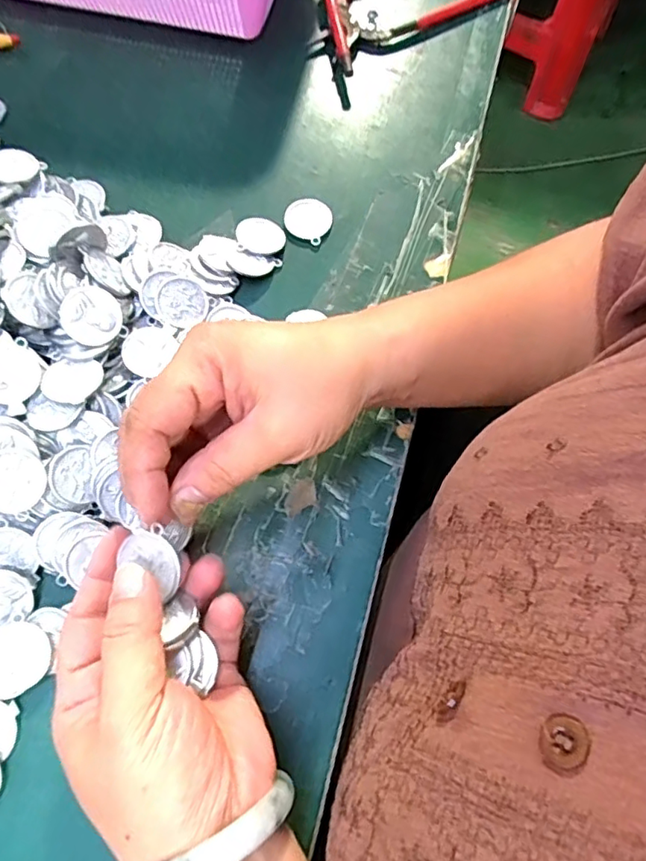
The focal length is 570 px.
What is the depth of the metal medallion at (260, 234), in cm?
35.3
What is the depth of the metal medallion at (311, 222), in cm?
36.3
